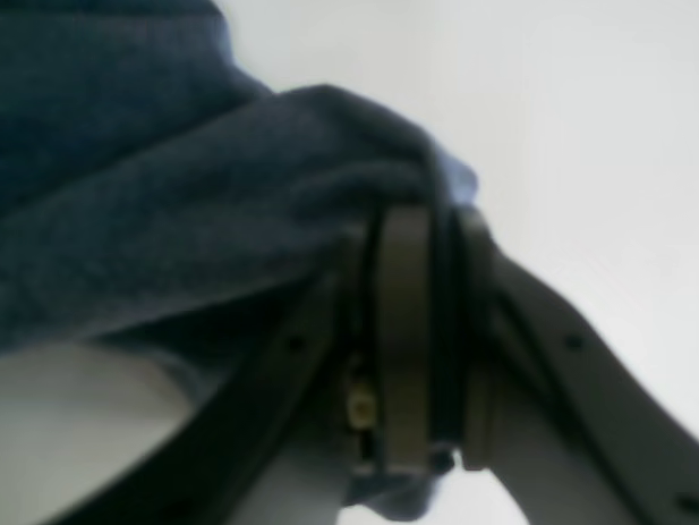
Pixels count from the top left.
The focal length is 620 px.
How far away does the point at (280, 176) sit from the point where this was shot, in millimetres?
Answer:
141 millimetres.
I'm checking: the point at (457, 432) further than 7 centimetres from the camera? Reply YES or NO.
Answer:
YES.
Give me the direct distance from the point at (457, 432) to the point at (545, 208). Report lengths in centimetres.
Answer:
11.3 centimetres.
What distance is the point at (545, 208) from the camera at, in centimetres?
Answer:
19.1 centimetres.
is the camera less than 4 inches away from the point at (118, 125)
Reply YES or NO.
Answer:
NO.
